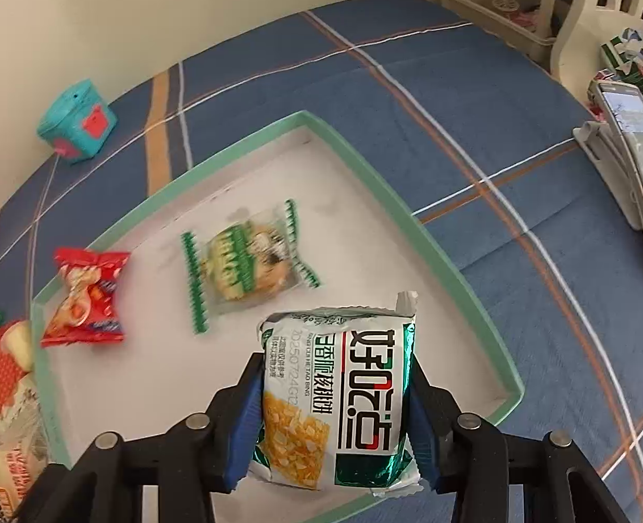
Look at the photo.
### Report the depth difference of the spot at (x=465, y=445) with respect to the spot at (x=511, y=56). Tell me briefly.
My estimate is -201 mm.

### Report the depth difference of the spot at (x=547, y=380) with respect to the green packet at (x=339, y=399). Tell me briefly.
My estimate is 48 mm.

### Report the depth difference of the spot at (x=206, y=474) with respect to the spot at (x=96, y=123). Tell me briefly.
My estimate is -241 mm.

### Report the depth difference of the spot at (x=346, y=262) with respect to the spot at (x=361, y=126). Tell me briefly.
My estimate is -49 mm.

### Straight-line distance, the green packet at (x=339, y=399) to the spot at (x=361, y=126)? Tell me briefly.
Estimated: 211 mm.

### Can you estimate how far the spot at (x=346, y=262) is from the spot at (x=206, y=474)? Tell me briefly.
Approximately 145 mm.

